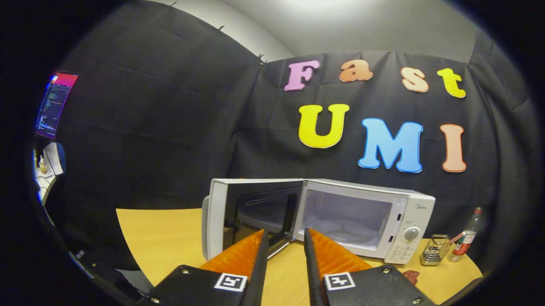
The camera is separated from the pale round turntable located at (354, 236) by 47.2 cm.
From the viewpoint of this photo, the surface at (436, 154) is 57.2 cm away.
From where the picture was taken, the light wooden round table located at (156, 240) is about 31.6 cm away.
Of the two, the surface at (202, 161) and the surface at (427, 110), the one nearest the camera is the surface at (427, 110).
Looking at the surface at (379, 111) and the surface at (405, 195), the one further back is the surface at (379, 111).
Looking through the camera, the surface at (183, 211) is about 61.1 cm away.
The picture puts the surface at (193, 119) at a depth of 98.5 cm.
